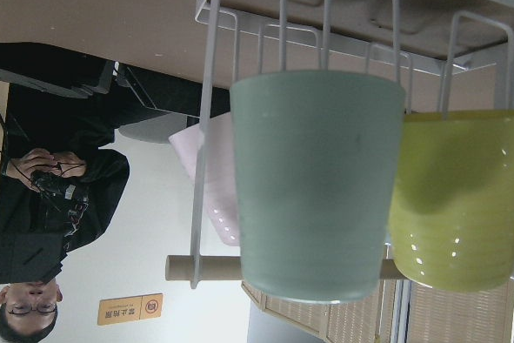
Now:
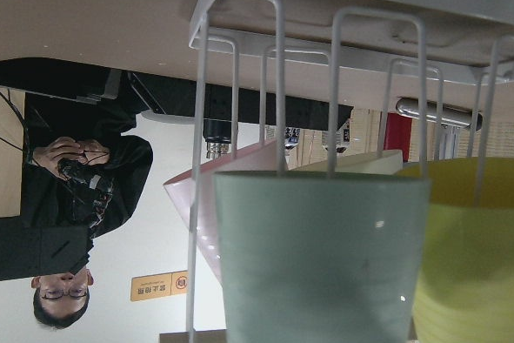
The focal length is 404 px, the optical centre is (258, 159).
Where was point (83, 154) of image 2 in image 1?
[58, 166]
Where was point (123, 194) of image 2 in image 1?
[98, 208]
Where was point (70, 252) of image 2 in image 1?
[42, 259]
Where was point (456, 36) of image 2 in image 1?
[423, 21]
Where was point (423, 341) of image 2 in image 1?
[398, 255]
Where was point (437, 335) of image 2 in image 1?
[411, 244]
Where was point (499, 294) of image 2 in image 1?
[460, 195]
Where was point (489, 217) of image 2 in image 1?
[450, 127]
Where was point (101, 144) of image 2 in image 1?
[77, 157]
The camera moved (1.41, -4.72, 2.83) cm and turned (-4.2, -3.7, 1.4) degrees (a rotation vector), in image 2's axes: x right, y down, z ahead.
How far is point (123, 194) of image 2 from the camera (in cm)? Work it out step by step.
Same point in image 1: (98, 208)
Lens distortion: small
Corrected for the turn = (98, 208) rotated by (4.2, 3.7, -1.4) degrees = (129, 181)
Disparity in y = 181 − 194 = -13 px
Pixels from centre = 181 − 159 = 22 px
Depth = (focal length × move down − pixels from centre × move ahead) / disparity = (404 × (-4.72) − 22 × 2.83) / (-13) = (-1906.88 − 62.26) / (-13) = -1969.14 / (-13) = 151.5 cm
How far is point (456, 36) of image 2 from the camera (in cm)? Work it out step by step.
Same point in image 1: (423, 21)
Lens distortion: small
Corrected for the turn = (423, 21) rotated by (4.2, 3.7, -1.4) degrees = (456, -22)
Disparity in y = -22 − 36 = -58 px
Pixels from centre = -22 − 159 = -181 px
Depth = (focal length × move down − pixels from centre × move ahead) / disparity = (404 × (-4.72) − (-181) × 2.83) / (-58) = (-1906.88 − (-512.23)) / (-58) = -1394.65 / (-58) = 24.0 cm
